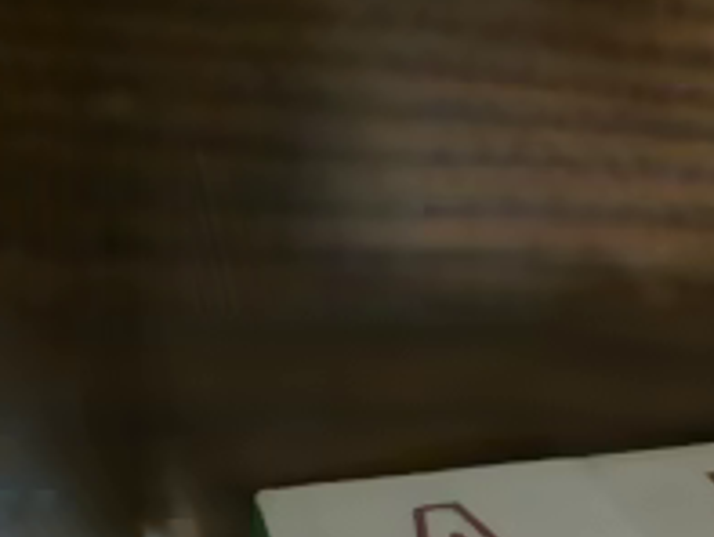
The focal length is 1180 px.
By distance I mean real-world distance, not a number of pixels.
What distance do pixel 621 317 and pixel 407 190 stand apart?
0.026 m

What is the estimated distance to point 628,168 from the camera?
0.099 m

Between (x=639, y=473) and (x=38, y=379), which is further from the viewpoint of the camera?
(x=639, y=473)

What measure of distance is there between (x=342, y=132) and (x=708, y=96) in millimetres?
31

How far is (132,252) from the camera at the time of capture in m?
0.086

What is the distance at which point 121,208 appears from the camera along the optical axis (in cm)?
8.4

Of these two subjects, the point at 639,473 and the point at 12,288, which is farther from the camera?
the point at 639,473

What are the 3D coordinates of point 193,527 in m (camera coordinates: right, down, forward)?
(-0.014, 0.022, 0.100)

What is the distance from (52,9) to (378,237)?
0.031 meters

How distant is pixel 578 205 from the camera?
99 mm

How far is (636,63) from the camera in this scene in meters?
0.095

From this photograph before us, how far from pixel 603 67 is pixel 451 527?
3.9cm

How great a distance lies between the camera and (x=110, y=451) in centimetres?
9.3

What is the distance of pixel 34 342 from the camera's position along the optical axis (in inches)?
3.38

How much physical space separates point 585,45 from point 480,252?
0.018 meters

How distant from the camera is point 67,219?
0.082m

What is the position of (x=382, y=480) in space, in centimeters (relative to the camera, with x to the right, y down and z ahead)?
(0.2, 1.8, 10.3)

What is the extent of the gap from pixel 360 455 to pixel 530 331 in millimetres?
18

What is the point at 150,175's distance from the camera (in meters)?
0.083

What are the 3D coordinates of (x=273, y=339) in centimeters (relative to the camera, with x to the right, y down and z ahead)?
(-0.7, 0.6, 9.4)
